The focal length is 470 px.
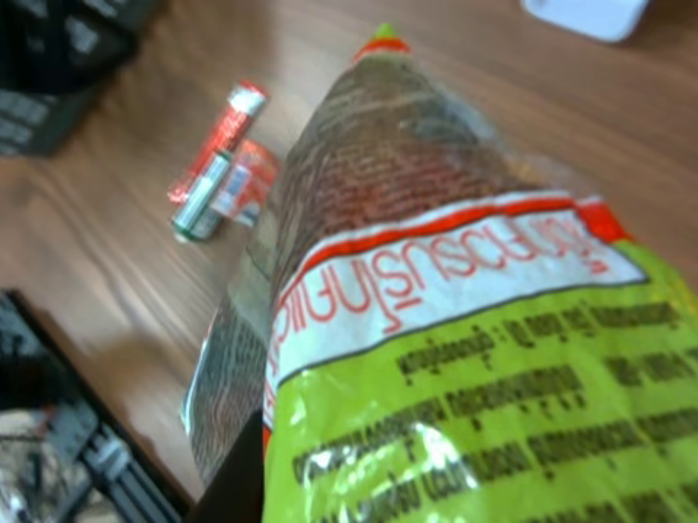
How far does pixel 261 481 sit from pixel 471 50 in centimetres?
45.7

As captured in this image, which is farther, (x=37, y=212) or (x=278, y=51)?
(x=37, y=212)

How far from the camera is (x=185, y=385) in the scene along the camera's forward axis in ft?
1.58

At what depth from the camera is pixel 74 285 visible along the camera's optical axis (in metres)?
0.55

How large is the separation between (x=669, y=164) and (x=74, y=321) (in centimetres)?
61.5

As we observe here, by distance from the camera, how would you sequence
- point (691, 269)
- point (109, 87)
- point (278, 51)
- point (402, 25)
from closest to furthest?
point (691, 269) → point (402, 25) → point (278, 51) → point (109, 87)

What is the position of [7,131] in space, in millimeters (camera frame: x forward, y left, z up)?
(532, 415, 159)

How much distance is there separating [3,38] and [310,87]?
0.28 metres

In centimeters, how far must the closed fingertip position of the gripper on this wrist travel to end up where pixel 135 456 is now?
46.4

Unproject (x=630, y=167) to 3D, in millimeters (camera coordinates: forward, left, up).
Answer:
(390, -219, 74)

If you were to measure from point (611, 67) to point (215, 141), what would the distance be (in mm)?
373

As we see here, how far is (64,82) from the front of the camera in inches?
11.78

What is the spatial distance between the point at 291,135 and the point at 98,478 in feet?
1.36

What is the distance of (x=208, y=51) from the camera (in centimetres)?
53.6

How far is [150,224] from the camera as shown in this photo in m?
0.53

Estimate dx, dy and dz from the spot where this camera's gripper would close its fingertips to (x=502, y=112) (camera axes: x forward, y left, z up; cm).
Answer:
(33.1, -14.2, 16.5)

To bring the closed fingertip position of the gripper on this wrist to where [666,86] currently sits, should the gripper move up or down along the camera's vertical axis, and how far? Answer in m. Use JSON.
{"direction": "up", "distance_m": 0.172}

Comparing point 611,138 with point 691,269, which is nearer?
point 691,269

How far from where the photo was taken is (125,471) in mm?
467

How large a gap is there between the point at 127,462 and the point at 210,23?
501 mm

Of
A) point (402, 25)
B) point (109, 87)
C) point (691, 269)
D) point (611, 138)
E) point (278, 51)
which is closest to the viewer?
point (691, 269)

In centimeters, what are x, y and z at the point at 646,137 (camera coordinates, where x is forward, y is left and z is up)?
(39.0, -23.1, 9.7)

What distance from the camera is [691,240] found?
1.216 ft

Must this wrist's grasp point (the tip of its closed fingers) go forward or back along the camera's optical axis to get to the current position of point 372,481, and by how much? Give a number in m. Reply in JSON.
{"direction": "back", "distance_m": 0.043}

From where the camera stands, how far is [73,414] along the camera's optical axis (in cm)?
48.9

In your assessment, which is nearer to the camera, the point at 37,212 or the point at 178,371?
the point at 178,371

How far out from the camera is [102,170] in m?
0.56
